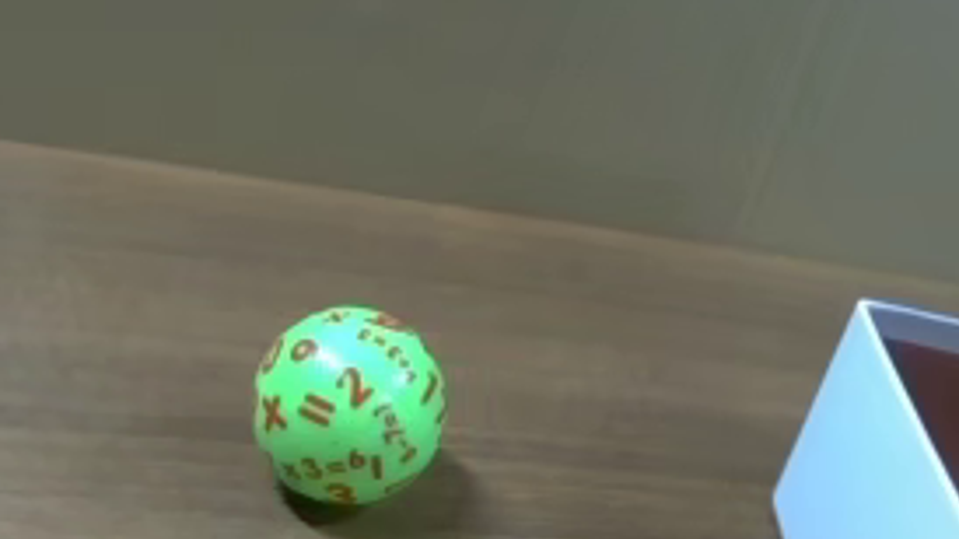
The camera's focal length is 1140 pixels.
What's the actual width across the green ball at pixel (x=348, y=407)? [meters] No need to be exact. Maybe 0.06 m.
